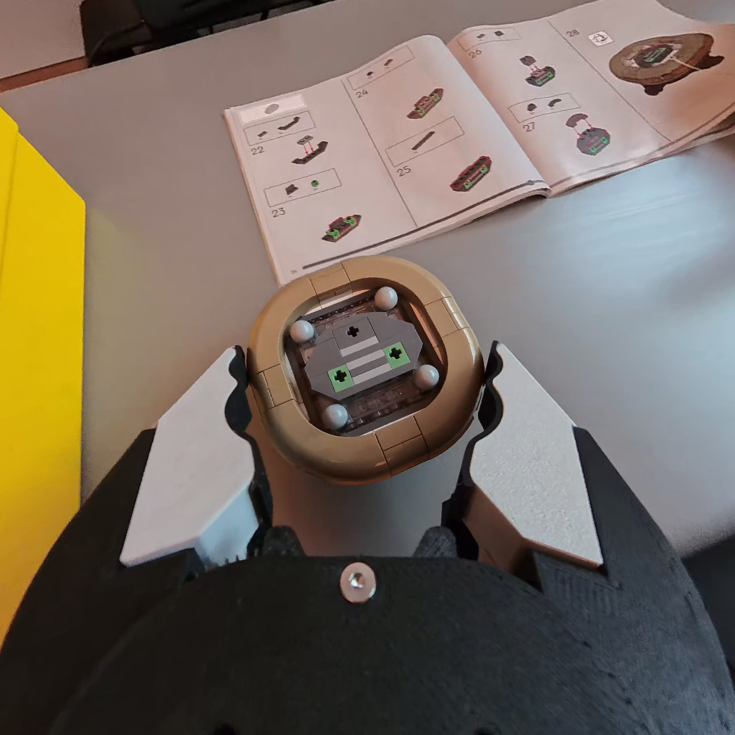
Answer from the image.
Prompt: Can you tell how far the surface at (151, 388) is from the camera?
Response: 18.2 cm

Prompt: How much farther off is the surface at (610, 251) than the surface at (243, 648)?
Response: 15.4 cm

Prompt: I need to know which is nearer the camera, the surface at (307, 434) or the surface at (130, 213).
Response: the surface at (307, 434)

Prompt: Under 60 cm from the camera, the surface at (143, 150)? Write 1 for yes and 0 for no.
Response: 1

